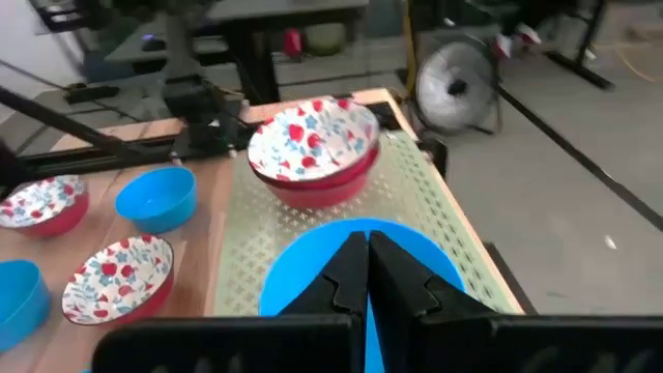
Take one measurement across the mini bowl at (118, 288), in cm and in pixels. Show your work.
Physical span ≈ 12.0 cm
Edge pixels: (67, 283), (173, 277)
Span in the image = √((173 − 67)² + (283 − 277)²) = 106 px
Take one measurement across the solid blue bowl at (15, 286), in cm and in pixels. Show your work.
Physical span ≈ 9.6 cm
Edge pixels: (24, 260), (24, 338)
Span in the image = 338 − 260 = 78 px
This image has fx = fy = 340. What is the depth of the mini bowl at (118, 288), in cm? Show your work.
Depth = focal length × physical span ÷ span in the image = 340 × 12.0 ÷ 106 = 38.5 cm
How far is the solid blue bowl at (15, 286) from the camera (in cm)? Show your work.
Depth = focal length × physical span ÷ span in the image = 340 × 9.6 ÷ 78 = 41.8 cm
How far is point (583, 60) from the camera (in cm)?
286.8
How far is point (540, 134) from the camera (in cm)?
215.7
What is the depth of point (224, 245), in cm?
30.3
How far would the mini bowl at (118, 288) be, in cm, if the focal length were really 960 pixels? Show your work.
Depth = focal length × physical span ÷ span in the image = 960 × 12.0 ÷ 106 = 108.7 cm
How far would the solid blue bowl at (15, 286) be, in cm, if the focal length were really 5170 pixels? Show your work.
Depth = focal length × physical span ÷ span in the image = 5170 × 9.6 ÷ 78 = 636.3 cm
